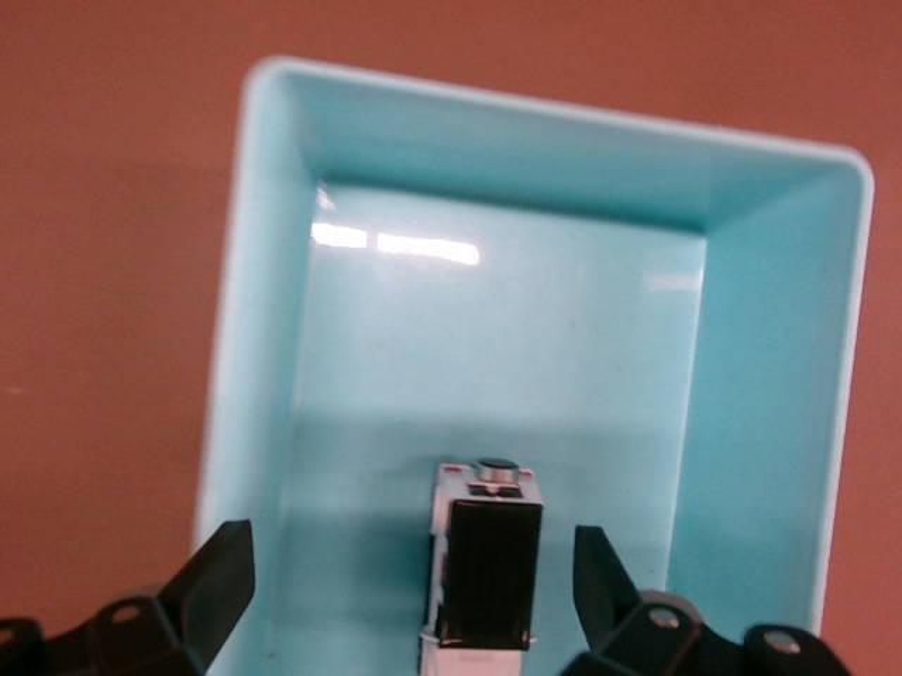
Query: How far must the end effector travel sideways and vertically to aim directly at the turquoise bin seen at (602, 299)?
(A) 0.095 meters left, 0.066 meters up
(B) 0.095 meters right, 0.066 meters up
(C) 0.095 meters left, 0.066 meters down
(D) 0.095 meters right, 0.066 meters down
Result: (B)
